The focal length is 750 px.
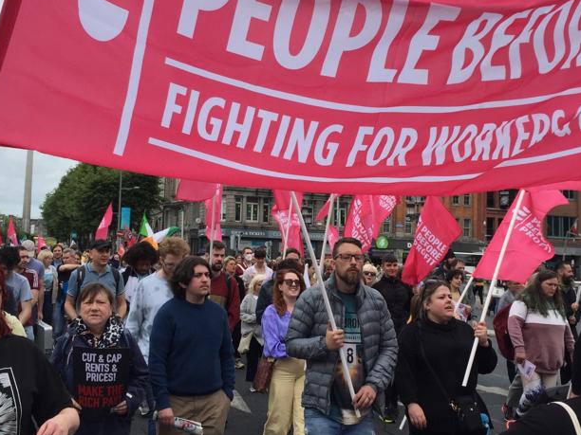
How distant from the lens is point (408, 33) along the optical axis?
3.69 meters

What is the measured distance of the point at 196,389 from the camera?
16.8 ft

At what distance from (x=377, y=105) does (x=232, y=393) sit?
8.81 ft

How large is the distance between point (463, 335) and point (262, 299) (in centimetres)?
428

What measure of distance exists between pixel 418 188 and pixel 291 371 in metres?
3.78

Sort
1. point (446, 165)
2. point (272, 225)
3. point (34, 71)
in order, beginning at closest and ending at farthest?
point (34, 71)
point (446, 165)
point (272, 225)

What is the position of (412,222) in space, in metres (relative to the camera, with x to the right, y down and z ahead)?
(11.49, 0.43, 70.46)

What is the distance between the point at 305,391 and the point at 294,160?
1884 mm

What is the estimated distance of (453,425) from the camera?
4.73 m

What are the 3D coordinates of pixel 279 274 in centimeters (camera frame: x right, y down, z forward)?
(-11, 56, 747)

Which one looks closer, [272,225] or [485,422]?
[485,422]

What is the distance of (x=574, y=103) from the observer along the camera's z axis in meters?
3.82

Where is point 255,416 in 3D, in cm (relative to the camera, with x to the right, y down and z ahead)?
(-40, 233, 901)

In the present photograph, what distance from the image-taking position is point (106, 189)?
248ft

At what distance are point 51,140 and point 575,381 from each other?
3.19m

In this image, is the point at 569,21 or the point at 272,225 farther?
the point at 272,225

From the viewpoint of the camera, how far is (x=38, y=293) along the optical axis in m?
11.4

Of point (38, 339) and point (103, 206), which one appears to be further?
point (103, 206)

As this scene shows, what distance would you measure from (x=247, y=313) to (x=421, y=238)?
260 cm

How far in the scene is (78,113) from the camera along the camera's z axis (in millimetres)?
3052

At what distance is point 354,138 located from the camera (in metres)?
3.53

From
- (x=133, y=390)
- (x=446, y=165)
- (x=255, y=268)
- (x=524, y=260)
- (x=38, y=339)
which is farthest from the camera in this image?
(x=255, y=268)

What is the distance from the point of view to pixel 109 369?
449 cm
